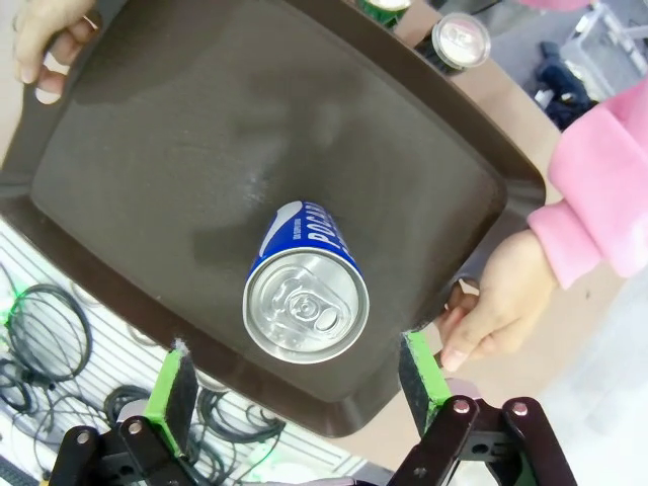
Q1. Give me the range from the camera to pixel [548, 36].
[1] 194.3cm [2] 68.8cm [3] 115.6cm [4] 326.5cm
A1. 3

Q2. Pixel [594, 362] or pixel [240, 455]: which one is nearer the camera?
[1] pixel [240, 455] [2] pixel [594, 362]
A2. 1

Q3. Which is the closer of the two, pixel [155, 425] or pixel [480, 86]?
[1] pixel [480, 86] [2] pixel [155, 425]
A3. 2

Q4. does pixel [552, 145] sit closer to the lens than pixel [579, 186] does
[1] No [2] Yes
A4. 1

Q5. how far is pixel [552, 145] from pixel [594, 362] in real life
[1] 448.4cm [2] 151.9cm [3] 261.0cm
A5. 2

